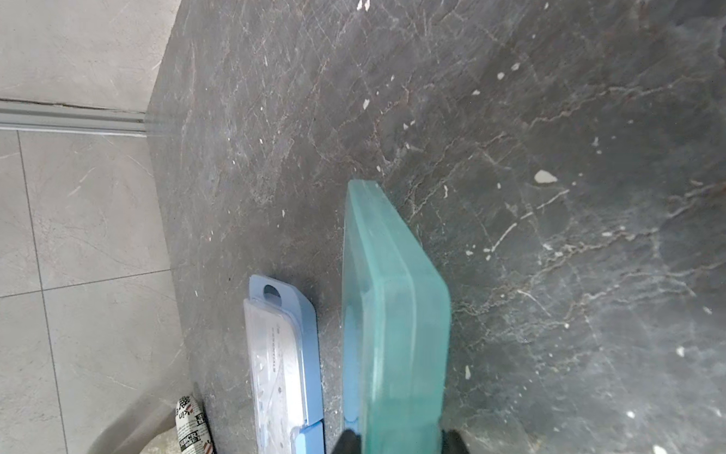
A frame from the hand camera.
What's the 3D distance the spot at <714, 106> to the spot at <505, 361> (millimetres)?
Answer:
approx. 123mm
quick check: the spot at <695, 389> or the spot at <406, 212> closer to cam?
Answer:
the spot at <695, 389>
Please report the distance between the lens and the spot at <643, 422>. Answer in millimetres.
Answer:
approx. 124mm
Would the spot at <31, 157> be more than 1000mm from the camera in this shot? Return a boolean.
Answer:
false
